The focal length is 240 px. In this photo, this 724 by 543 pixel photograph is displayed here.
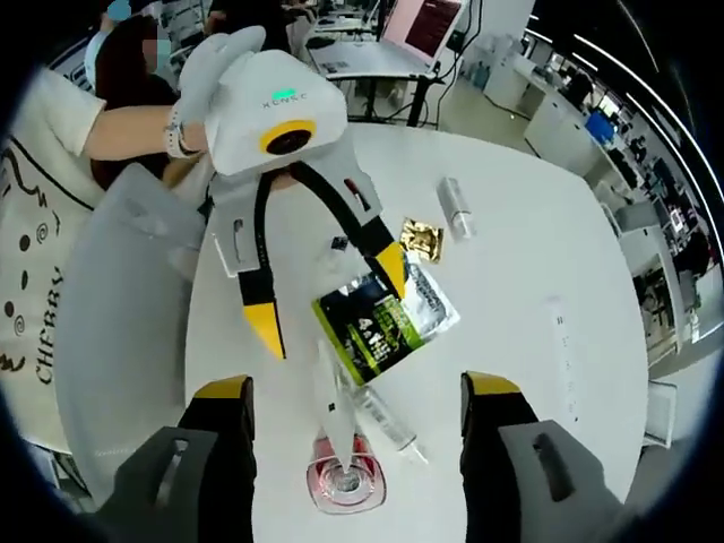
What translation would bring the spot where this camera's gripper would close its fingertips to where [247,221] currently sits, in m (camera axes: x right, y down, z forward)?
(-0.081, -0.088, 0.010)

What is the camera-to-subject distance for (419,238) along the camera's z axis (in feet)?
1.143

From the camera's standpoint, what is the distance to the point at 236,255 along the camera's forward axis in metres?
0.138

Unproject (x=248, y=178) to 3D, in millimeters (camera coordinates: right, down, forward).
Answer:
(-69, -60, 132)

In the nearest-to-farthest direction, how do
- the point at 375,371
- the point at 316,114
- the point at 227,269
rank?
the point at 316,114 < the point at 227,269 < the point at 375,371

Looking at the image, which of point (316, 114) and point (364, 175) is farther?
point (364, 175)

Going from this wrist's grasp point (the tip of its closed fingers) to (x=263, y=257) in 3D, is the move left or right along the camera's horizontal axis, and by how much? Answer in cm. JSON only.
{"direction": "left", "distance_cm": 7.1}

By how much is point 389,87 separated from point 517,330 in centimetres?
210.3

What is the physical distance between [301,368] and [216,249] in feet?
0.703

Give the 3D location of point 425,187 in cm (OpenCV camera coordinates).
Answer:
(12.3, -15.4, 40.0)

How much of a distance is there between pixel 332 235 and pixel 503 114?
3.436 meters

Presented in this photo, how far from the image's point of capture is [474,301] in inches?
12.36

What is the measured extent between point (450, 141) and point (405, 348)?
19.04 inches

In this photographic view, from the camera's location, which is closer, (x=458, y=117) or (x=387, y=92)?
(x=387, y=92)

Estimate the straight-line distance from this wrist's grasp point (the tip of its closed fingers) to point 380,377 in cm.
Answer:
15.1

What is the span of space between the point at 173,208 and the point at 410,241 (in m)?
0.376

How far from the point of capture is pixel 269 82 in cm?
7.3

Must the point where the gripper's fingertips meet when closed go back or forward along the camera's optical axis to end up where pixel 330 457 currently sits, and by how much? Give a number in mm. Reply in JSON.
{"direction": "back", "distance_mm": 34}

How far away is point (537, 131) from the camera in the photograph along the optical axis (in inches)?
66.86

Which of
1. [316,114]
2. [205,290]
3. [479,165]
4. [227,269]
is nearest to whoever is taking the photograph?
[316,114]

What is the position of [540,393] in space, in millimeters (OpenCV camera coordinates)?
(284, 188, 256)

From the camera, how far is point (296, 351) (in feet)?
0.879

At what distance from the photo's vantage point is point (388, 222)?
1.173 feet

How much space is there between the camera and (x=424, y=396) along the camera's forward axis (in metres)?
0.255

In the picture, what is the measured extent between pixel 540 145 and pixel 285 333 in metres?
2.890

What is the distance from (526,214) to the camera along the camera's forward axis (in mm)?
407
